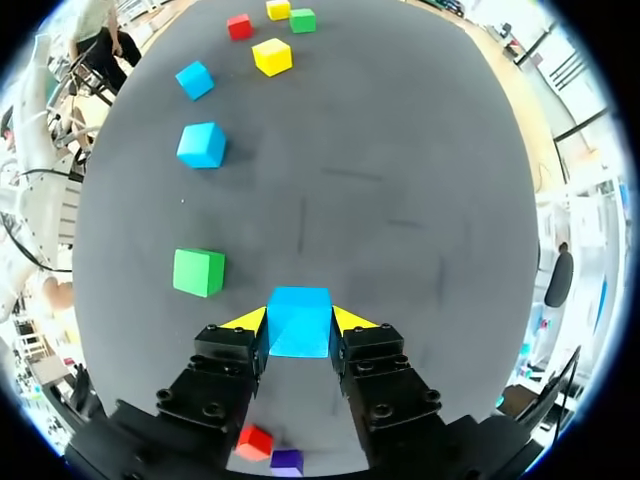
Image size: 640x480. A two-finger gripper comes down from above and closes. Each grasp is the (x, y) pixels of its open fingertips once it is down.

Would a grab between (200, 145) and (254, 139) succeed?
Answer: No

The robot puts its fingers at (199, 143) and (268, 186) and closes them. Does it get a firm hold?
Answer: No

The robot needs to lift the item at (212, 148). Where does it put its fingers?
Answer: [[181, 134], [238, 171]]

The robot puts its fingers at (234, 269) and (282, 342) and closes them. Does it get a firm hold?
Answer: No

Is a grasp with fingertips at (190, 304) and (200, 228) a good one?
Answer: Yes

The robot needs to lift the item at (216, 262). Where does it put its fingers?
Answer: [[182, 237], [224, 308]]

